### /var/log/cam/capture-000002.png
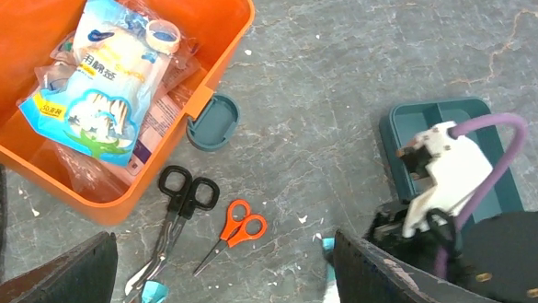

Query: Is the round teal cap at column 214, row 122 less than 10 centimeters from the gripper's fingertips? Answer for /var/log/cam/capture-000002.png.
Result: no
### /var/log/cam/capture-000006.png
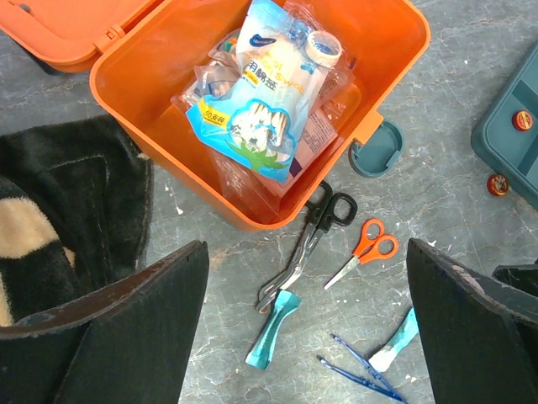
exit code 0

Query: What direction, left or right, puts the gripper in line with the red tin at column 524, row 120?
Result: right
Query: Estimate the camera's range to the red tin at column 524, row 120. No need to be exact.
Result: 45 centimeters
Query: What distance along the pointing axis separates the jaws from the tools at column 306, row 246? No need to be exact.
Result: 12 centimeters
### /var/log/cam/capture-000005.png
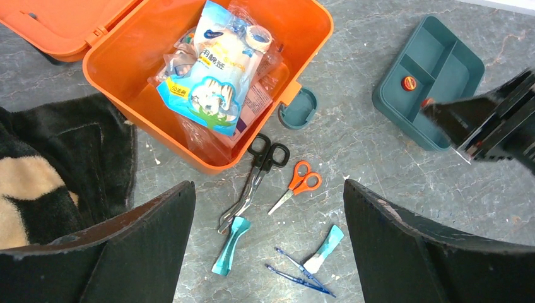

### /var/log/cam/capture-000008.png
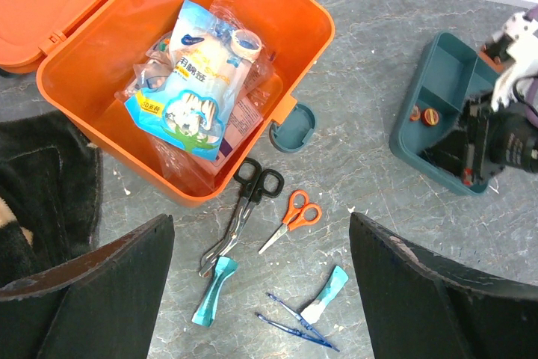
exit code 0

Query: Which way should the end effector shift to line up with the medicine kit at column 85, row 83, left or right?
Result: left
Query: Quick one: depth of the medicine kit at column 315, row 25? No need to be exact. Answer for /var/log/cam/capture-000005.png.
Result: 32 centimeters
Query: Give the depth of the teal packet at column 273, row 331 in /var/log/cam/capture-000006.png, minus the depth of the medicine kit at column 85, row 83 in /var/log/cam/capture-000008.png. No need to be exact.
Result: 5 centimeters
